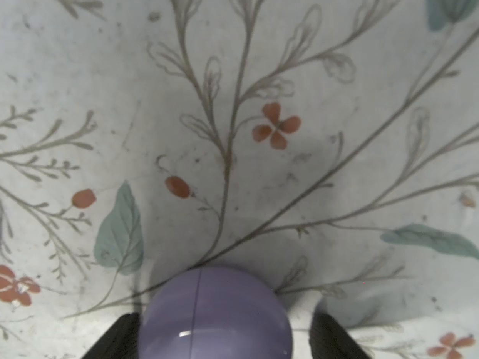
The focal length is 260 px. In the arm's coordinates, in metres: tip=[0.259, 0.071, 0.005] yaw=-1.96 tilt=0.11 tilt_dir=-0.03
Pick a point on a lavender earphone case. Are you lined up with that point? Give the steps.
Lavender earphone case: at (215, 337)
Where the gripper would land: (229, 328)
Gap right in the image: about -0.003 m
Gap up in the image: about 0.016 m (measured parallel to the ground, though from here the point appears below the landing spot)
Image right, in the arm's axes = (cos(yaw), sin(yaw)) = (cos(-1.96), sin(-1.96)) = (-0.379, -0.925)
Image up, in the arm's axes = (-sin(yaw), cos(yaw)) = (0.925, -0.379)
Move = gap right * image right + gap up * image up = -0.003 * (-0.379, -0.925) + 0.016 * (0.925, -0.379) = (0.016, -0.003) m
Goal = tip + move = (0.259, 0.071) + (0.016, -0.003) = (0.275, 0.068) m
Distance to move = sqrt(0.016^2 + (-0.003)^2) = 0.016 m
Lined up (within 0.02 m)? 0.016 < 0.02, so yes
